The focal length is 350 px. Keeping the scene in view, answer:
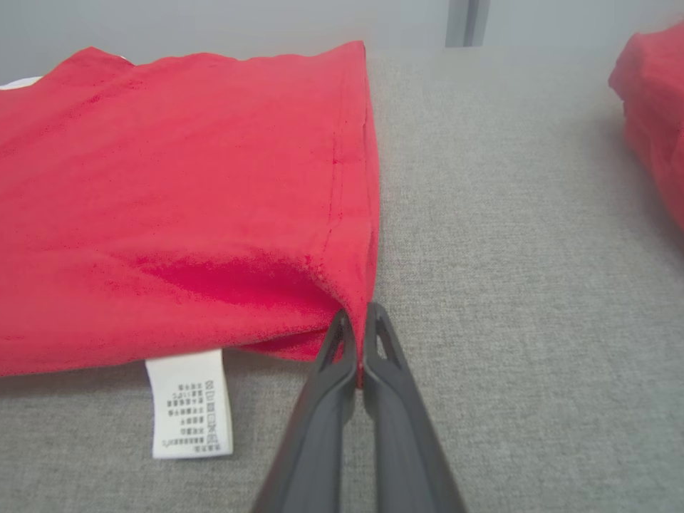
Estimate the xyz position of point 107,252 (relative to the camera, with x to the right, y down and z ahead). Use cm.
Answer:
(-9.5, -0.1, 14.6)

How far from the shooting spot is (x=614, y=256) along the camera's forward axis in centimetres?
14.3

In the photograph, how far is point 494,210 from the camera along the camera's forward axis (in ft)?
0.545

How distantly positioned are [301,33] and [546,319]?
25.09 inches

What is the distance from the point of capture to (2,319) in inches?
5.05

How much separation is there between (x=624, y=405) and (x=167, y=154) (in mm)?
237

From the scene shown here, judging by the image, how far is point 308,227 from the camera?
0.150 metres

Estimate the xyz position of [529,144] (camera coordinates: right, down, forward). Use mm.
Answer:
(107, -64, 204)

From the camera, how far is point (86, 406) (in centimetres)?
11.7

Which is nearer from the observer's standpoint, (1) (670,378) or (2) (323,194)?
(1) (670,378)

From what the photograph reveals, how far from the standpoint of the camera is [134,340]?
0.116 metres

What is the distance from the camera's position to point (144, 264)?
0.453ft

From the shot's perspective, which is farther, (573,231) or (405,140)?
(405,140)

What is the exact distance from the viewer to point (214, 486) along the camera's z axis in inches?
3.90

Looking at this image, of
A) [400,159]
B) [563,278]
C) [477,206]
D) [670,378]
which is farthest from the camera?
[400,159]

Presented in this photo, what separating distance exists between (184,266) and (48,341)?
0.051 meters

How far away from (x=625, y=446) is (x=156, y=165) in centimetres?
23.7

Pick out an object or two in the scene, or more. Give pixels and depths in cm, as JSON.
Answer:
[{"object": "garment", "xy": [112, 213], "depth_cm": 17.1}, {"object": "care label", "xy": [189, 402], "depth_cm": 10.3}]
